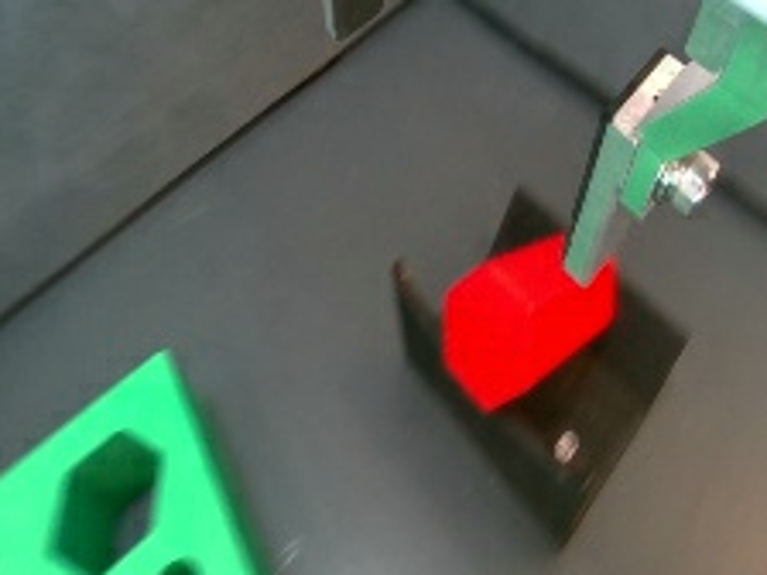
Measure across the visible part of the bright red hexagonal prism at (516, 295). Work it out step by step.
Physical size ≈ 5.3 cm
Edge pixels: (490, 261), (564, 360)
Apparent size = sqrt((564 - 490)^2 + (360 - 261)^2) = 124 px
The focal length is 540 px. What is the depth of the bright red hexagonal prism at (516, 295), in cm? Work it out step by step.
Distance = focal length * physical size / apparent size = 540 * 5.3 / 124 = 23.1 cm
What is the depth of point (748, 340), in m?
0.322
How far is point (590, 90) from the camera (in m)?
0.434
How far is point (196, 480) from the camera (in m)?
0.253
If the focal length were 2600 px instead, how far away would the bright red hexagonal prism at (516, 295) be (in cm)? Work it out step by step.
Distance = focal length * physical size / apparent size = 2600 * 5.3 / 124 = 111.1 cm
